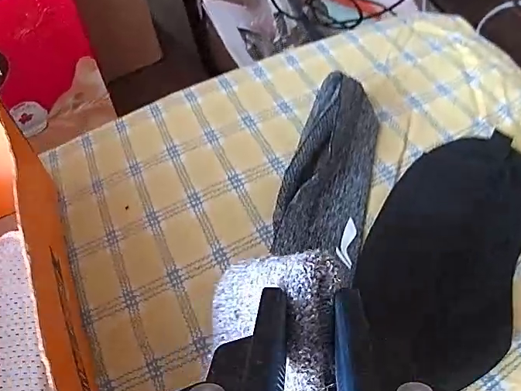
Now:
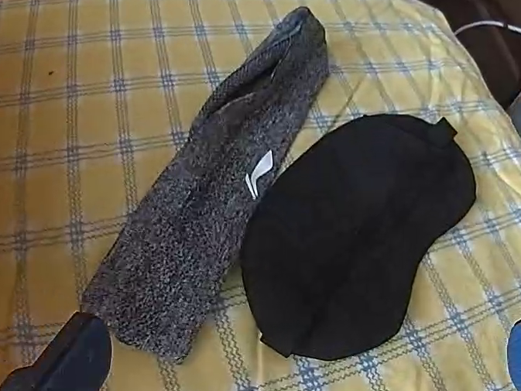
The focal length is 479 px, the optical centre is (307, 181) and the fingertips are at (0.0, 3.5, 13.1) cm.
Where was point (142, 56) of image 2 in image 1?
[205, 165]
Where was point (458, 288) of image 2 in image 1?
out of view
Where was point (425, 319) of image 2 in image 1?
out of view
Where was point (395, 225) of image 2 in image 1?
[481, 249]
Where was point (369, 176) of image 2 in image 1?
[445, 211]
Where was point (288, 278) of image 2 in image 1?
[400, 334]
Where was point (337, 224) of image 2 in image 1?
[430, 268]
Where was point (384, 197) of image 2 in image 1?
[464, 226]
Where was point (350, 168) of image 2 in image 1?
[426, 209]
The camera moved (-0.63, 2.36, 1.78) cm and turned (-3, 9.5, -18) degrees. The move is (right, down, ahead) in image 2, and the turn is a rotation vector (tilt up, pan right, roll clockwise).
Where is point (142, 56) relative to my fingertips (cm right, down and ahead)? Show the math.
In image 1: (205, 165)
Lens distortion: too large to triangulate
Depth ≈ 28.5 cm
Right of the camera ≈ -10.5 cm
Down from the camera ≈ -7.9 cm
From the fingertips = (right, down, depth) − fingertips = (-10.5, -7.9, 28.5) − (0.0, 3.5, 13.1) = (-10.5, -11.4, 15.4) cm
Would closing now pinch that exact spot? no
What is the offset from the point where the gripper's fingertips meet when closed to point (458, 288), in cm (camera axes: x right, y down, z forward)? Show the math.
In image 1: out of view, so can't triangulate
Depth ≈ 25.0 cm
Right of the camera ≈ 8.3 cm
Down from the camera ≈ 5.9 cm
From the fingertips = (right, down, depth) − fingertips = (8.3, 5.9, 25.0) − (0.0, 3.5, 13.1) = (8.3, 2.4, 11.9) cm
Would closing now pinch that exact spot? no
